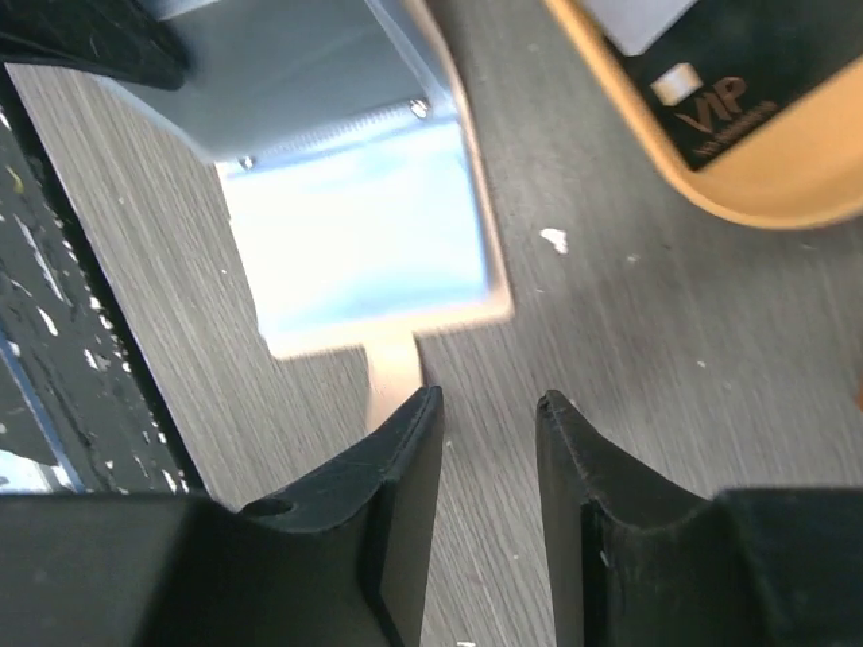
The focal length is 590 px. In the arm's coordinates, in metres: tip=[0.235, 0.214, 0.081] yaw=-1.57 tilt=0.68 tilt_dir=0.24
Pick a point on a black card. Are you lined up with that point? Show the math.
Black card: at (755, 81)
Going straight down, the gripper lands at: (525, 339)
Error right in the image ≈ 0.072 m
Error up in the image ≈ 0.085 m
Image right, in the arm's axes = (cos(yaw), sin(yaw)) = (cos(-1.57), sin(-1.57)) = (0.001, -1.000)
Image up, in the arm's axes = (-sin(yaw), cos(yaw)) = (1.000, 0.001)
Move = error right × image right + error up × image up = 0.072 × (0.001, -1.000) + 0.085 × (1.000, 0.001) = (0.085, -0.072) m
Target = tip + move = (0.235, 0.214) + (0.085, -0.072) = (0.320, 0.142) m
Length of the move = √(0.085² + (-0.072)²) = 0.111 m
Lined up (within 0.02 m)? 0.111 ≥ 0.02, so no
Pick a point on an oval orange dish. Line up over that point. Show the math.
Oval orange dish: at (796, 189)
Going straight down, the gripper lands at: (525, 339)
Error right in the image ≈ 0.086 m
Error up in the image ≈ 0.053 m
Image right, in the arm's axes = (cos(yaw), sin(yaw)) = (cos(-1.57), sin(-1.57)) = (0.001, -1.000)
Image up, in the arm's axes = (-sin(yaw), cos(yaw)) = (1.000, 0.001)
Move = error right × image right + error up × image up = 0.086 × (0.001, -1.000) + 0.053 × (1.000, 0.001) = (0.053, -0.086) m
Target = tip + move = (0.235, 0.214) + (0.053, -0.086) = (0.288, 0.128) m
Length of the move = √(0.053² + (-0.086)²) = 0.101 m
Lined up before moving (within 0.02 m)? 0.101 ≥ 0.02, so no
